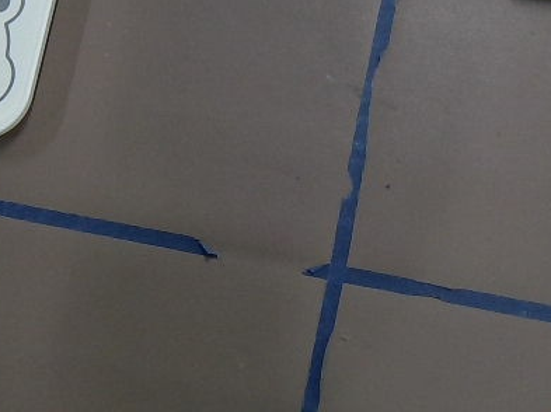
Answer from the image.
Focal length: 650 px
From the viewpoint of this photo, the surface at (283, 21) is 40.7 centimeters away.
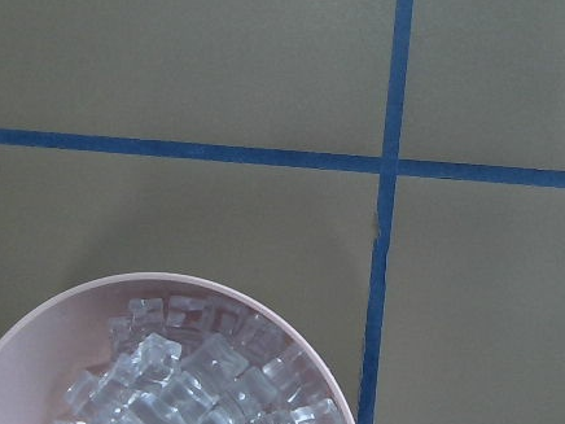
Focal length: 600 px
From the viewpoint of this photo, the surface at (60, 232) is 39.6 centimeters away.
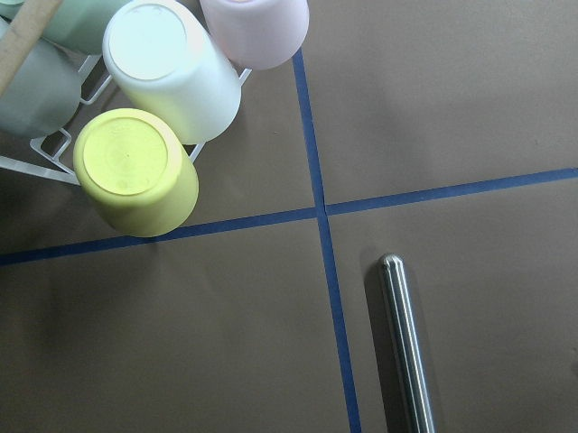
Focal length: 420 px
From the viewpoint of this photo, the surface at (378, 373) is 37.5 centimeters away.
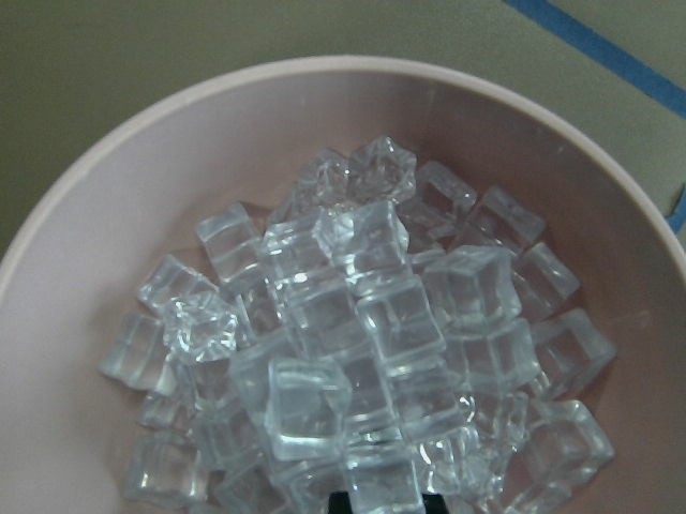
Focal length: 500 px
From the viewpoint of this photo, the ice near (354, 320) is 16.4 centimeters away.
